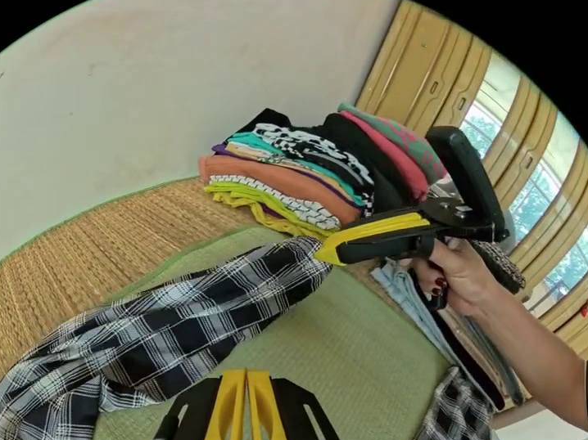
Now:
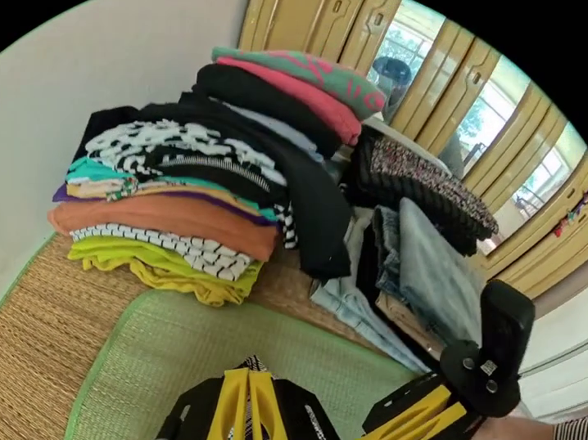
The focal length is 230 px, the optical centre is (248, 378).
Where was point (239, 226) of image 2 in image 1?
[336, 201]
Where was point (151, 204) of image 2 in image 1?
[285, 173]
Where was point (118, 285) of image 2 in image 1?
[237, 215]
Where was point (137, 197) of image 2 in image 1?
[278, 166]
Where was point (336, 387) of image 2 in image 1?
[381, 329]
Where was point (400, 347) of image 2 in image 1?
[434, 331]
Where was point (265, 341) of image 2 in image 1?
[334, 280]
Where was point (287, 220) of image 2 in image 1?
[369, 204]
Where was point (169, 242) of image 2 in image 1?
[287, 200]
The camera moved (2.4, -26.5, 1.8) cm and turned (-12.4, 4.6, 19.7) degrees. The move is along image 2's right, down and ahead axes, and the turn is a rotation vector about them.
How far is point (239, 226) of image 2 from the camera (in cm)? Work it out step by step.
Same point in image 1: (336, 201)
Lens distortion: too large to triangulate
Estimated depth ≈ 26.4 cm
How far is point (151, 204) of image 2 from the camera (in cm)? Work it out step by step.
Same point in image 1: (285, 173)
Lens distortion: too large to triangulate
Estimated depth ≈ 25.1 cm
